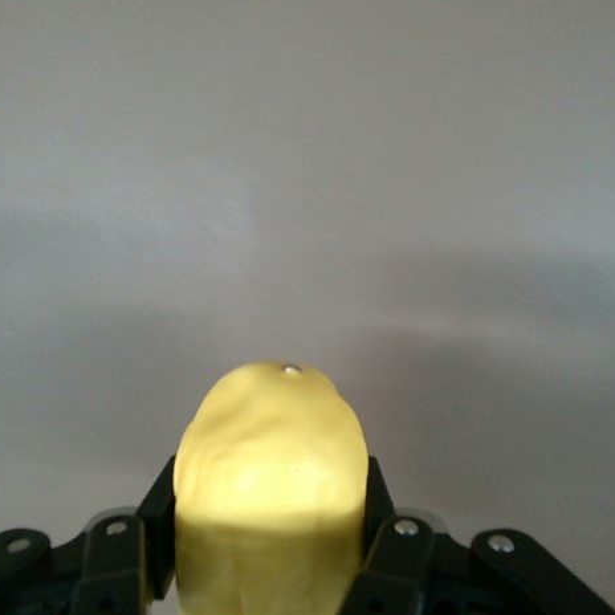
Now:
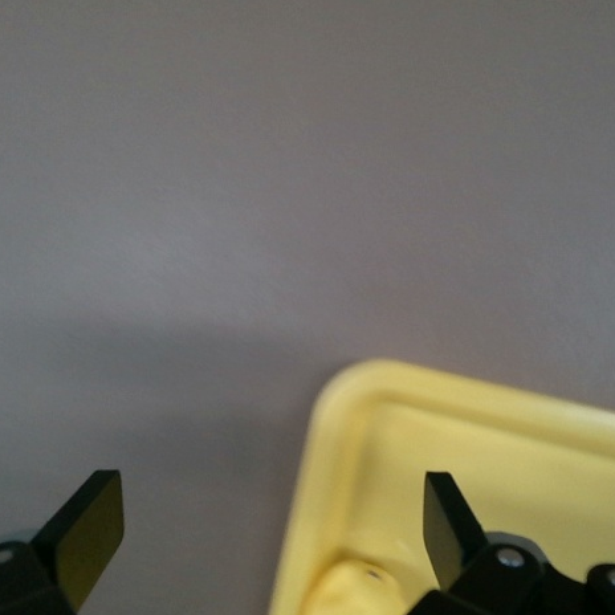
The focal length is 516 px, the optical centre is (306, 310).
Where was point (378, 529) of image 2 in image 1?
out of view
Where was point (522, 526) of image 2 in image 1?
out of view
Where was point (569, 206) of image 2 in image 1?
out of view
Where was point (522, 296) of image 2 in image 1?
out of view
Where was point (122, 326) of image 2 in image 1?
[465, 506]
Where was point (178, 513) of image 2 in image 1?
out of view
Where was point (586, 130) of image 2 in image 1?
out of view
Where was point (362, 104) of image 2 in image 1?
out of view
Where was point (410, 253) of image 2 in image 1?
out of view
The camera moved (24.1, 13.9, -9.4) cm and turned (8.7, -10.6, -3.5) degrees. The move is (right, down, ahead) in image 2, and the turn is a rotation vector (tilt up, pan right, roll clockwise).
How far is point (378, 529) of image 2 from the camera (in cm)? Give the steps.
Same point in image 1: out of view, so can't triangulate
Estimated depth ≈ 27.4 cm
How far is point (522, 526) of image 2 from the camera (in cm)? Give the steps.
Same point in image 1: out of view, so can't triangulate
Estimated depth ≈ 25.5 cm
